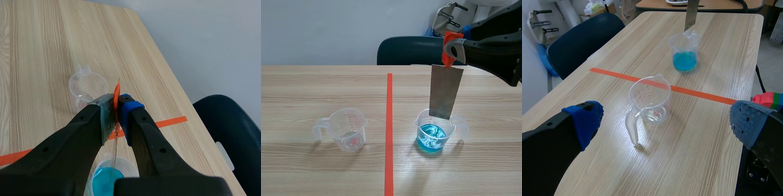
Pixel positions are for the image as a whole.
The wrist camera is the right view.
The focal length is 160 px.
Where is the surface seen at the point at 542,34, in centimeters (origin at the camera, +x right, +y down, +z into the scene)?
(-146.6, -88.7, 209.6)

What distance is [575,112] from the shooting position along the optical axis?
0.085 m

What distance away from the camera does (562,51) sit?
65.5 cm

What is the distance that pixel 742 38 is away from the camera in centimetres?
57.9

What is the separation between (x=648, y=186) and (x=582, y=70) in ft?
1.588

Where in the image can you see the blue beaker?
(684, 52)

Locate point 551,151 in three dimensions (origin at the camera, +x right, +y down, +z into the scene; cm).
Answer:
(-4.6, 2.2, 7.1)

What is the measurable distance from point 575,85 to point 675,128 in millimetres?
384

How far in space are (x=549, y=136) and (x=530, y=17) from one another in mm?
2357

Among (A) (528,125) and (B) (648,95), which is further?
(A) (528,125)

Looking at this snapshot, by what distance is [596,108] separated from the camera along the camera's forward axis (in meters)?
0.103

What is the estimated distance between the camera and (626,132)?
39.6cm

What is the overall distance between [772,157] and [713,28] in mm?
692

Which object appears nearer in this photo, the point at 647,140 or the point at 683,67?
the point at 647,140

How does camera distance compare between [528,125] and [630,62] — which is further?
[630,62]

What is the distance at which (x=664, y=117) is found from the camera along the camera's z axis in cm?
39.5

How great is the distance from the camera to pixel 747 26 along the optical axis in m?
0.631

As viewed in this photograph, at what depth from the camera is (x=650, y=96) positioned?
0.418m
